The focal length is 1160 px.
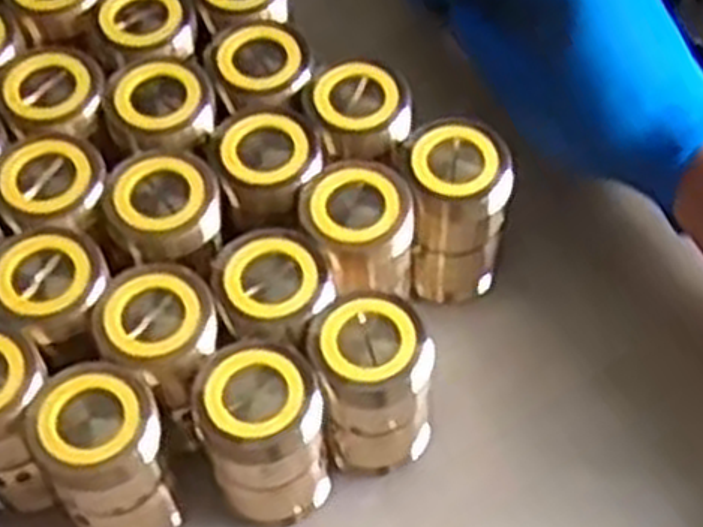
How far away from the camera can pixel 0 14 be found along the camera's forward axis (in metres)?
0.466

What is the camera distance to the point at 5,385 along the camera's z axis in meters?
0.383

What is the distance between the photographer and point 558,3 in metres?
0.442

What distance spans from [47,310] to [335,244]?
0.327 ft

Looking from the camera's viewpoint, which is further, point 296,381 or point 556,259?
point 556,259

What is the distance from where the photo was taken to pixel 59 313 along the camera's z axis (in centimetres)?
40.1

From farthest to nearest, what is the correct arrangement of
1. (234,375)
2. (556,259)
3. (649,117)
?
1. (556,259)
2. (649,117)
3. (234,375)

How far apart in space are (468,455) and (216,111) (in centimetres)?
16.3

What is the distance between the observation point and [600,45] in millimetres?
430

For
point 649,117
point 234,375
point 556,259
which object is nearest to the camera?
point 234,375

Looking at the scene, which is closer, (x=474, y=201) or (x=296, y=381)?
(x=296, y=381)

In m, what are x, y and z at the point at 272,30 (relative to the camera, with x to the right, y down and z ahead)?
(-0.030, -0.090, 0.455)

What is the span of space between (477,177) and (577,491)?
4.92 inches

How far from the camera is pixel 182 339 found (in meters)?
0.390

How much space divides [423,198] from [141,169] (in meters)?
0.101

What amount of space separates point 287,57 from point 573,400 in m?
0.174

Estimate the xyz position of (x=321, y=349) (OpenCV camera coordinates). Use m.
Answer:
(-0.010, 0.028, 0.382)

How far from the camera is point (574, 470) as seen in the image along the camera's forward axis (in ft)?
1.430

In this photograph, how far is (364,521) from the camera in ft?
1.410

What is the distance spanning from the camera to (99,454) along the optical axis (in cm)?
36.6

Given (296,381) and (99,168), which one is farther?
(99,168)

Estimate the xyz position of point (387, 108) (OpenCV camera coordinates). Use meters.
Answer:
(0.014, -0.059, 0.442)

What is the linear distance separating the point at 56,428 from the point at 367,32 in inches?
10.59
